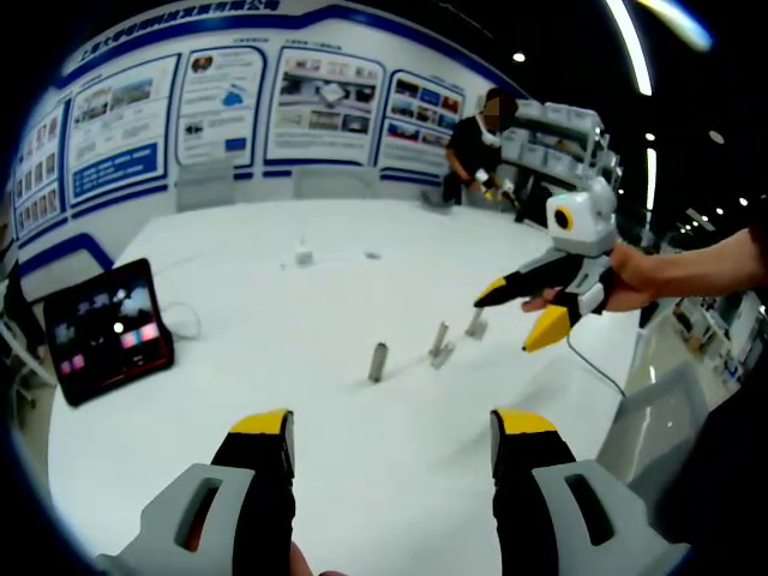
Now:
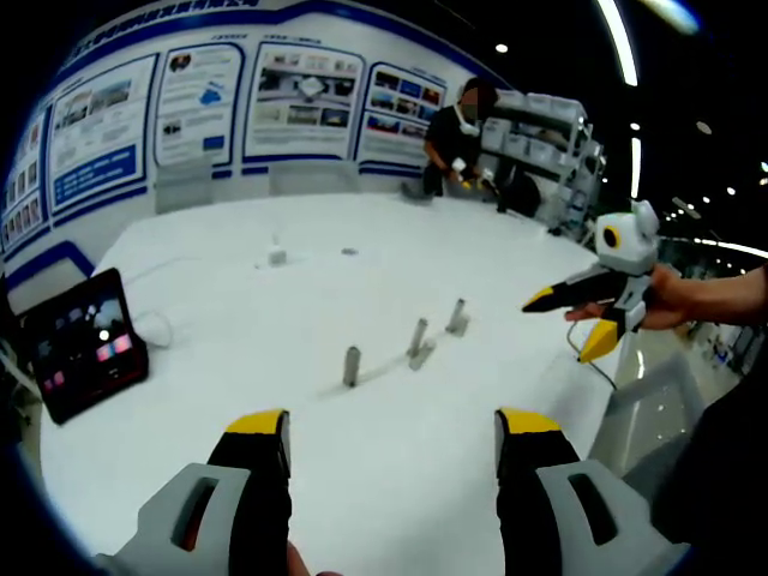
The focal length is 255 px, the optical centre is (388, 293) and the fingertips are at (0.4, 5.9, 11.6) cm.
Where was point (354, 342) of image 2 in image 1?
[382, 339]
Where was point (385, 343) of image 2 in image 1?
[409, 342]
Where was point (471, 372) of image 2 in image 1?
[487, 374]
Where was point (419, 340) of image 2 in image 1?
[440, 341]
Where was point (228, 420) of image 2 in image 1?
[236, 419]
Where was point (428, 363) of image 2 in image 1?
[449, 363]
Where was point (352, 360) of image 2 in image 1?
[379, 356]
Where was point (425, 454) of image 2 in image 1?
[443, 448]
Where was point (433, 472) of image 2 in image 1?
[450, 467]
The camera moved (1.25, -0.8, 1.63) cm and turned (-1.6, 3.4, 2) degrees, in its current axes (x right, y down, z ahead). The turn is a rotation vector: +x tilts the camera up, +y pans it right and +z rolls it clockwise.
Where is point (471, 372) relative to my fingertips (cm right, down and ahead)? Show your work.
In image 1: (487, 374)
Lens distortion: too large to triangulate
Depth: about 32.6 cm
Right of the camera: about 11.4 cm
Down from the camera: about 10.8 cm
From the fingertips = (right, down, depth) - fingertips = (11.4, 10.8, 32.6) - (0.4, 5.9, 11.6) = (11.0, 4.9, 21.0) cm
Between the fingers? no
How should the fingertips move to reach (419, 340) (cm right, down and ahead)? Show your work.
In image 1: (440, 341)
Lens distortion: small
Without the rotation = (440, 341) rotated by (1.6, -3.4, -2) degrees = (426, 332)
Disparity in y = 332 - 340 = -8 px, too small to triangulate
Depth: about 32.1 cm
Right of the camera = (x - centre x) * depth / focal length = (419 - 388) * 32.1 / 255 = 3.9 cm
Down from the camera = (y - centre y) * depth / focal length = (340 - 293) * 32.1 / 255 = 5.9 cm
From the fingertips = (right, down, depth) - fingertips = (3.9, 5.9, 32.1) - (0.4, 5.9, 11.6) = (3.5, 0.0, 20.5) cm
Between the fingers? no
